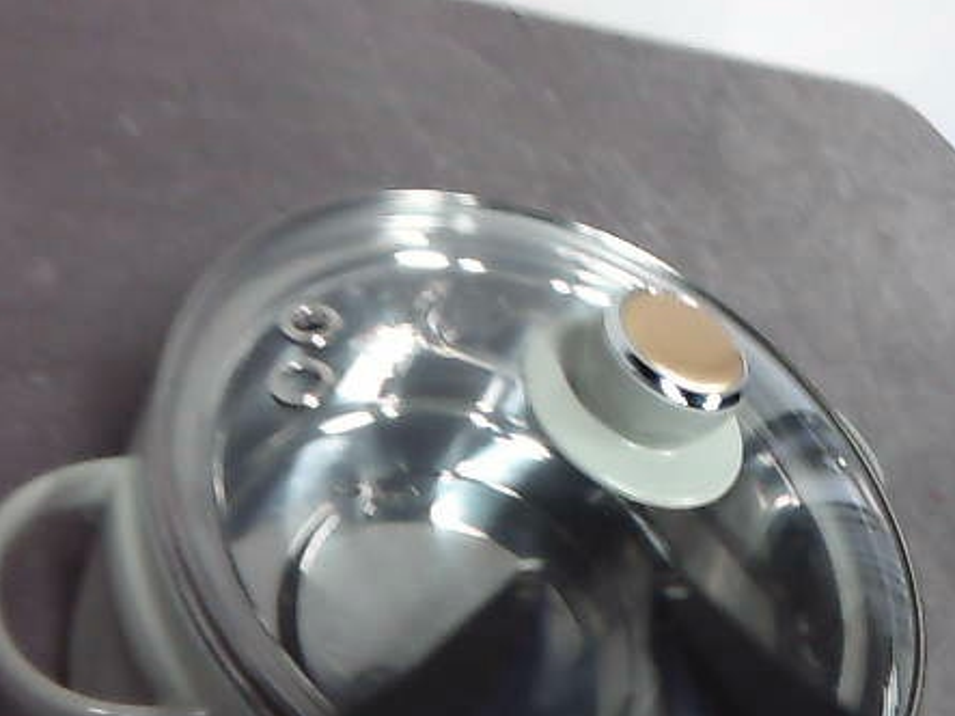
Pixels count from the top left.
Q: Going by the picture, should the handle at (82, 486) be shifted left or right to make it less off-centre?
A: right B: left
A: A
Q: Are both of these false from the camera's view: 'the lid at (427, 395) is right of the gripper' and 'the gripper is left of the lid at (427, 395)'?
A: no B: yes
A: B
